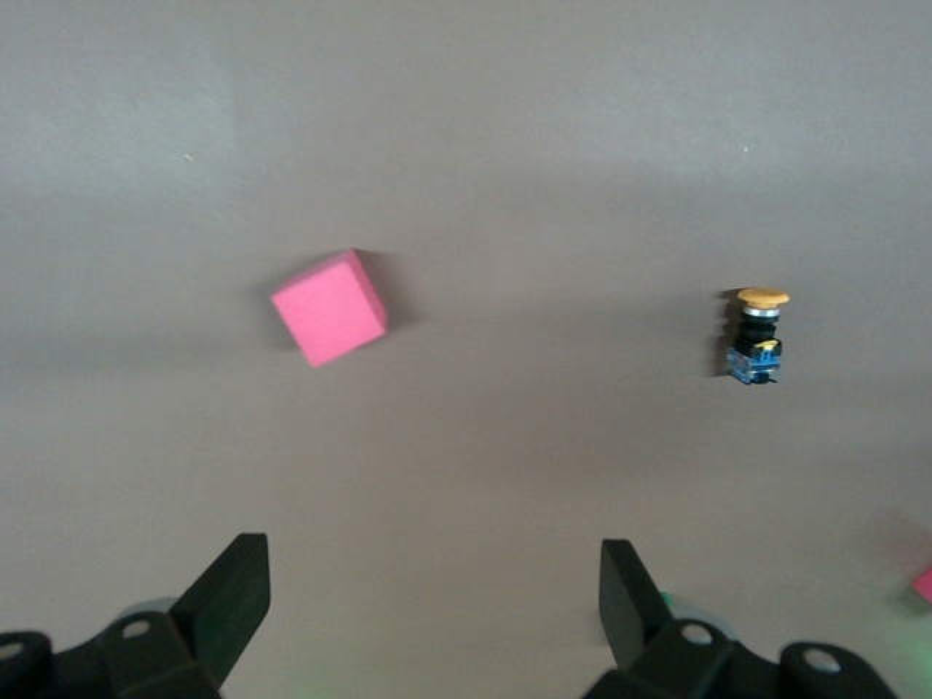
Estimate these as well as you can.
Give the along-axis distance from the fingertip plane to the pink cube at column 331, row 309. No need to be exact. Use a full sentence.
Along the gripper's pointing direction, the pink cube at column 331, row 309 lies ahead of the fingertips by 244 millimetres.
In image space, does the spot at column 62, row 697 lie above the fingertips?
No.
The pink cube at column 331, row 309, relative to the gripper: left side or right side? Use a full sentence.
Relative to my fingers, the pink cube at column 331, row 309 is on my left.
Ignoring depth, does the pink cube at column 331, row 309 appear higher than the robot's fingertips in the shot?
Yes.
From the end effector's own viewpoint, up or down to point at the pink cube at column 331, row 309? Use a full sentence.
In my own camera frame, to point at the pink cube at column 331, row 309 I have to go up.
